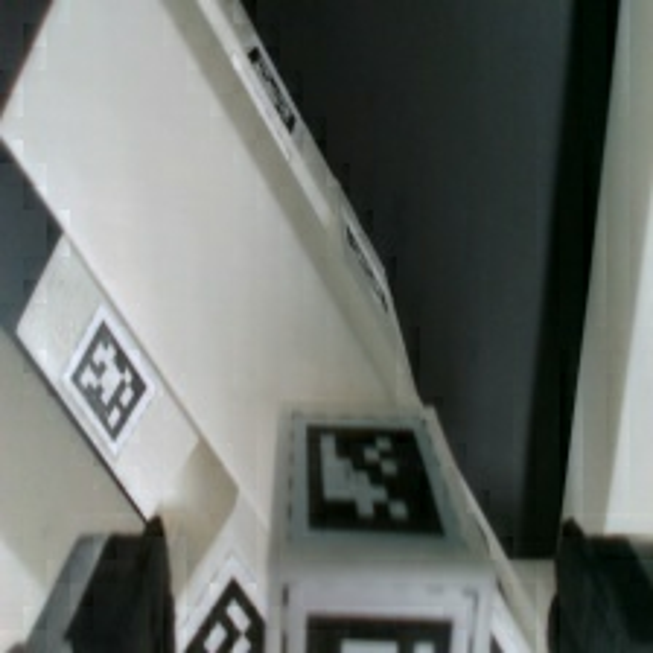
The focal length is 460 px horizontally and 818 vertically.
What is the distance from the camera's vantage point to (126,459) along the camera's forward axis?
0.15m

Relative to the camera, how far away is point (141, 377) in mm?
144

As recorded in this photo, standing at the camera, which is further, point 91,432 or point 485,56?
point 485,56

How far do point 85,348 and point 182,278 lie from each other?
76 millimetres

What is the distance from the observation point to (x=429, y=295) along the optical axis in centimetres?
19.6

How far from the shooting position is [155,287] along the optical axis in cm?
8.2

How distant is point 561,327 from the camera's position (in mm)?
200

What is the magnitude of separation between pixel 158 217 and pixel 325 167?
0.333ft

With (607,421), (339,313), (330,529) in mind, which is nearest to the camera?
(330,529)

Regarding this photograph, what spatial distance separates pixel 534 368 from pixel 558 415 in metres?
0.02

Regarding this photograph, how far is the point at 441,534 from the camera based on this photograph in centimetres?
6.1

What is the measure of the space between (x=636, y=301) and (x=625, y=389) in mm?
18

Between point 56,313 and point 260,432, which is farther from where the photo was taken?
point 56,313

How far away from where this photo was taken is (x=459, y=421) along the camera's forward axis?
206mm

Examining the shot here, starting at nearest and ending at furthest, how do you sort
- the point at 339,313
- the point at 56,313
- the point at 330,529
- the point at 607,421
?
the point at 330,529 → the point at 339,313 → the point at 56,313 → the point at 607,421

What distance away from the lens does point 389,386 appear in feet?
0.29

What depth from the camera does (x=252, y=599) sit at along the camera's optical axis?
3.82 inches

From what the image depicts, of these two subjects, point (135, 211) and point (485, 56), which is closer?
point (135, 211)

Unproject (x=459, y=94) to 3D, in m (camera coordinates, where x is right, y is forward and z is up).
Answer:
(0.050, 0.182, 0.050)

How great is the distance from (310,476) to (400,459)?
0.01 metres

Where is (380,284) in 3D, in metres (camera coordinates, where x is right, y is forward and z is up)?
(0.017, 0.156, 0.007)

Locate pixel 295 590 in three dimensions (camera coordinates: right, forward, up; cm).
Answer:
(-0.4, 5.7, -1.9)
